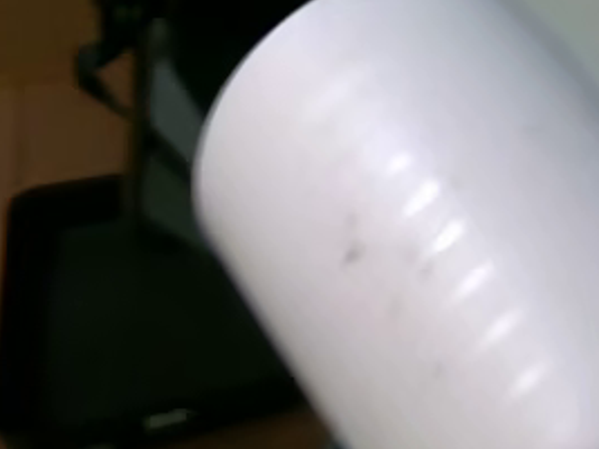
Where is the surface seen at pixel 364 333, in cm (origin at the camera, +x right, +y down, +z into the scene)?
(0.9, 1.5, 9.9)

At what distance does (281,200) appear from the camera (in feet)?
0.37

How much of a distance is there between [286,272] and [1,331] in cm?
44.9

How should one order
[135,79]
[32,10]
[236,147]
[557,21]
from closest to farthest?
[236,147], [135,79], [557,21], [32,10]

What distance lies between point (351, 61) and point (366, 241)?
29 millimetres

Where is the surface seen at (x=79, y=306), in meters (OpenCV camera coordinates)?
(-0.158, 0.061, 0.573)

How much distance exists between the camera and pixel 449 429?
0.292 ft

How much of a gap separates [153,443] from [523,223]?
15.55 inches

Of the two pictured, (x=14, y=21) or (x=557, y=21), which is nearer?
(x=557, y=21)

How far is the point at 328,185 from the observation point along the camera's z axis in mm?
106

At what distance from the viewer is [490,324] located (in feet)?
0.29

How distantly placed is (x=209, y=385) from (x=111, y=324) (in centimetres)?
10.3

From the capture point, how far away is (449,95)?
10.5cm

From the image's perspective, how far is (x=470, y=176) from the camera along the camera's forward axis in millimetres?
98

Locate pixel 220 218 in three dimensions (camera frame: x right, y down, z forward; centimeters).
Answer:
(-1.2, -0.1, 12.3)

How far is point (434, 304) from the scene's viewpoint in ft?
0.31

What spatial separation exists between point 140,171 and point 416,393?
0.384 ft

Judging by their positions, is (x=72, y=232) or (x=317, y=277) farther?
(x=72, y=232)

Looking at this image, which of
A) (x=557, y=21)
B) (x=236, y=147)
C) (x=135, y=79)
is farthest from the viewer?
(x=557, y=21)

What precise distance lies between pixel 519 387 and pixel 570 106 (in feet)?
0.15

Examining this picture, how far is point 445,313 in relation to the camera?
92 millimetres

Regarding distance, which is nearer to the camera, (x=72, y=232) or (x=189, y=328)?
(x=189, y=328)

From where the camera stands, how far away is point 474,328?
0.09 m
